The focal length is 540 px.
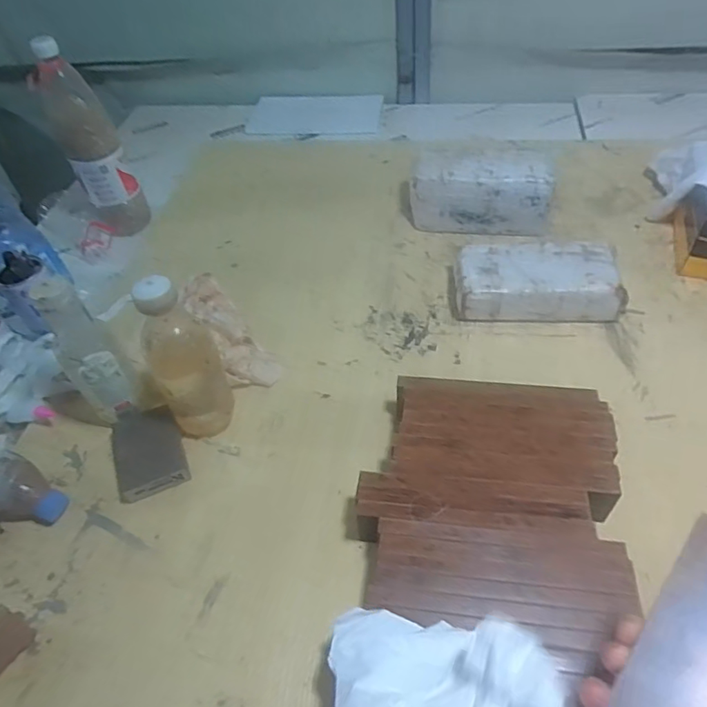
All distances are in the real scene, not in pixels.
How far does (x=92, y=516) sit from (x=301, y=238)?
52.3cm

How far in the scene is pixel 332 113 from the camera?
1.183 metres

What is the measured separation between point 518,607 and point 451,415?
0.193m

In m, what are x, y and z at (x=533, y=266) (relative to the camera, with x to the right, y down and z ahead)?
(0.237, -0.114, 0.708)

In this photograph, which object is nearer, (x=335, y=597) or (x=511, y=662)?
(x=511, y=662)

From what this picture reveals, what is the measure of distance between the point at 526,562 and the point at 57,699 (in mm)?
430

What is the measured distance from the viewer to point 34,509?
1.944 ft

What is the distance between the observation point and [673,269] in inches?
30.80

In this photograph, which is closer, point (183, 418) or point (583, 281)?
point (183, 418)

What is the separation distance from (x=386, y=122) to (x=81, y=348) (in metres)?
0.816

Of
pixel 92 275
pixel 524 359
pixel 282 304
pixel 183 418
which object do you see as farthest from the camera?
pixel 92 275

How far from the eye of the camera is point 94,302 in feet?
2.674

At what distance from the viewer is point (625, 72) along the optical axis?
1.135m

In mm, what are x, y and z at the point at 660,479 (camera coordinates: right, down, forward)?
(323, 133, 567)

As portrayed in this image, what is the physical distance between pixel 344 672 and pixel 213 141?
1052 millimetres

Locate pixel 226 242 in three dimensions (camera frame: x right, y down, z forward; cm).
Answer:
(-21.1, -18.4, 89.6)

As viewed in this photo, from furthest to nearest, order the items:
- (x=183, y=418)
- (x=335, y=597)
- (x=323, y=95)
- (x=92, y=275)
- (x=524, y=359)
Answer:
1. (x=323, y=95)
2. (x=92, y=275)
3. (x=524, y=359)
4. (x=183, y=418)
5. (x=335, y=597)

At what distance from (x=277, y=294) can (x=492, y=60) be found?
752 mm

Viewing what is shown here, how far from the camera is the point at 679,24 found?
1085 millimetres

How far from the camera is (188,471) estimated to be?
0.611 m

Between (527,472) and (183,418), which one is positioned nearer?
(527,472)

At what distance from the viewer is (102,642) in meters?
0.504

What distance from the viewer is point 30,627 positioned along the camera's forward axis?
502 mm
